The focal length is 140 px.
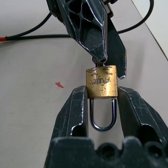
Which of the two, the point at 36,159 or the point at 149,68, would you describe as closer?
the point at 36,159

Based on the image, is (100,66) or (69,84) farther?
(69,84)

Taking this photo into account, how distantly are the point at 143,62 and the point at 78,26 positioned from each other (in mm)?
176

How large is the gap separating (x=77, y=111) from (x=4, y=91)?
0.17 meters

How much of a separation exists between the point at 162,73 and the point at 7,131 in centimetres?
24.2

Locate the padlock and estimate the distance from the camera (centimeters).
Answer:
[102, 82], 10.2 centimeters

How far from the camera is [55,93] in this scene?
0.20 m

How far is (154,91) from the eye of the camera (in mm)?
208

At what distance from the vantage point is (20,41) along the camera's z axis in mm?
252

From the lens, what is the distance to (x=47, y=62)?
0.23 metres

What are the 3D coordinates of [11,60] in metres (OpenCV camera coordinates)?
(-0.118, -0.039, 0.231)

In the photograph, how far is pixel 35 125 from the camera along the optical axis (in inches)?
7.10

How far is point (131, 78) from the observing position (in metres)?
0.22

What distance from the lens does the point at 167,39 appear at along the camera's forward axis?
0.27 metres

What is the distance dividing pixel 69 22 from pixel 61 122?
2.60 inches

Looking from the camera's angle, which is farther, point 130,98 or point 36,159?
point 36,159

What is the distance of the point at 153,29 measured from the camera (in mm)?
275

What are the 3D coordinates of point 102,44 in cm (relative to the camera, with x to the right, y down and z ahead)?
(1.2, -2.7, 9.3)
